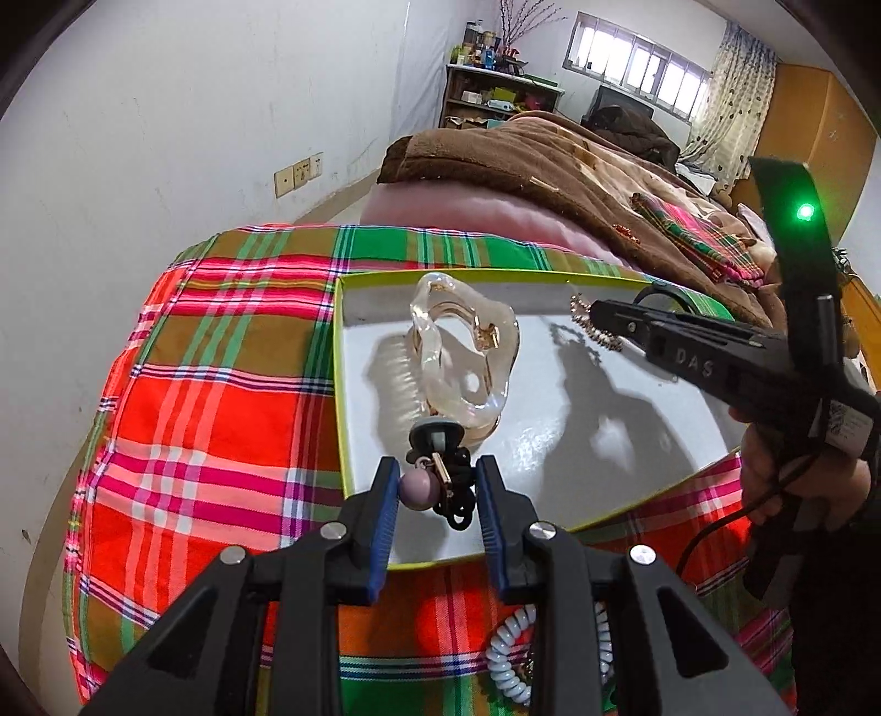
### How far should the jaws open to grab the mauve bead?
1.5 centimeters.

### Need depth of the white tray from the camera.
16.9 centimeters.

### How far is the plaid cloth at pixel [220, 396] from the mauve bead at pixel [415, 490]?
11.9 centimeters.

